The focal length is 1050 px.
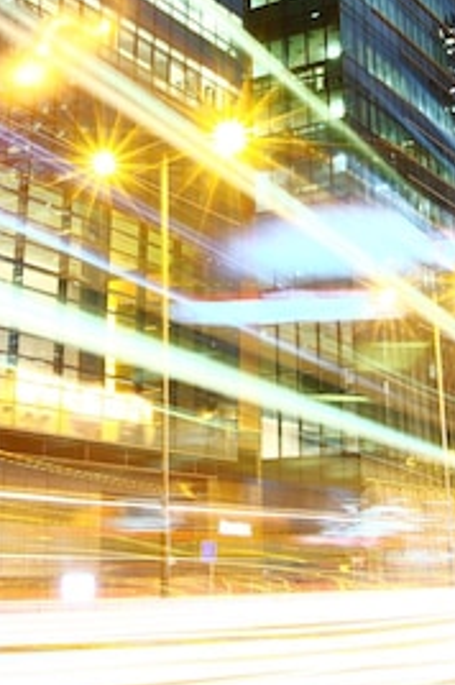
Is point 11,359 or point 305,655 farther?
point 11,359

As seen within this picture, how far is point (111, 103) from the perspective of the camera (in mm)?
47223

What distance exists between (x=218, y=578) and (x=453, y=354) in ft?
146

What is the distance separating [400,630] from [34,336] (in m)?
21.3

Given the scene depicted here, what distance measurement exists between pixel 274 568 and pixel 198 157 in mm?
19922

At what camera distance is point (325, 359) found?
65815mm

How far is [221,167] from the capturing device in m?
53.5

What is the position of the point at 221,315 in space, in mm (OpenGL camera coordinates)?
(-329, 1422, -53301)

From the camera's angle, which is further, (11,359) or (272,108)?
(272,108)

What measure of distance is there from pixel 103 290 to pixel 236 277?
35.8 ft

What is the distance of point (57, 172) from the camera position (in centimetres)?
4398

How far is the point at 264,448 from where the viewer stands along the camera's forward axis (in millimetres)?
64831

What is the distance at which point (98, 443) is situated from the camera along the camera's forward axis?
145 feet

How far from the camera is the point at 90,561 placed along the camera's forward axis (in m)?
43.7

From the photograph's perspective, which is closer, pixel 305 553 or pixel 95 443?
pixel 95 443

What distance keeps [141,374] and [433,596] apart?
19.2 meters

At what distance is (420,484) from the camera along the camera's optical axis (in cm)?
7173

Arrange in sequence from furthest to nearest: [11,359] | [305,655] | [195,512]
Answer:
[195,512]
[11,359]
[305,655]

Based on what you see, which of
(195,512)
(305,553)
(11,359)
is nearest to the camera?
(11,359)

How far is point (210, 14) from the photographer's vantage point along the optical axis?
55.8 meters

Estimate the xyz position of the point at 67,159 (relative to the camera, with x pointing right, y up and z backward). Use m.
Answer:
(-6.91, 7.88, -44.46)

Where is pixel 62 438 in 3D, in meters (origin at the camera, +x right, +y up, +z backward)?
(-6.59, -3.73, -42.58)

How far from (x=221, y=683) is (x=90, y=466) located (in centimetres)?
2827
